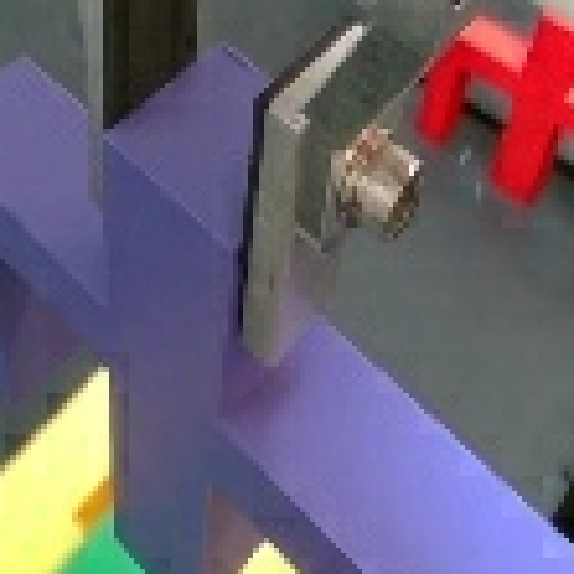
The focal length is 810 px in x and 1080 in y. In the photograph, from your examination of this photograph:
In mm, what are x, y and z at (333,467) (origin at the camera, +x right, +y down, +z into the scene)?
(9, 26, 156)

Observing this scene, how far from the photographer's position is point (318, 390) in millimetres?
165

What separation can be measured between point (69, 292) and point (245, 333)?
5.4 cm

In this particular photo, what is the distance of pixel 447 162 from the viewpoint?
2.065ft

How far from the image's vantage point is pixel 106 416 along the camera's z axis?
1.232 ft

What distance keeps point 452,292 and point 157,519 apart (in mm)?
382

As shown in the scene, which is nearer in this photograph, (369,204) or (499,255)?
(369,204)

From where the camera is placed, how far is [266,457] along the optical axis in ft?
0.507

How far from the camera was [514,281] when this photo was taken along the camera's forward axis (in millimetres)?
563

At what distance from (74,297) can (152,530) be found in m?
0.051

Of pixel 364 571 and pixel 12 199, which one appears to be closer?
pixel 364 571

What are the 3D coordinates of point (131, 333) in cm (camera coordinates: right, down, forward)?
(-3.2, 0.7, 16.5)

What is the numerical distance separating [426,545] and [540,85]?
464 mm

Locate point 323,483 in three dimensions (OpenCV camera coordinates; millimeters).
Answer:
(7, 28, 153)

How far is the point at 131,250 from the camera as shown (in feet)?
0.501

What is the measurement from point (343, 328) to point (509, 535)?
1.186ft

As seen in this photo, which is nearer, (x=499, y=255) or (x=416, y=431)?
(x=416, y=431)

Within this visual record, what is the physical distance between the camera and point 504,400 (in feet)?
1.640

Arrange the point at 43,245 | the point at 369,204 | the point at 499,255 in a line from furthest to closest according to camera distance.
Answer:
1. the point at 499,255
2. the point at 43,245
3. the point at 369,204

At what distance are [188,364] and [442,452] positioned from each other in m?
0.050

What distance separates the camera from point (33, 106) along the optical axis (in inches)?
7.82

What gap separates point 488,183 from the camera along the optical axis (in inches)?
24.44

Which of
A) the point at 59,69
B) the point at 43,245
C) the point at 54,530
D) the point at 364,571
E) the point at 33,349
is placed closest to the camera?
the point at 364,571
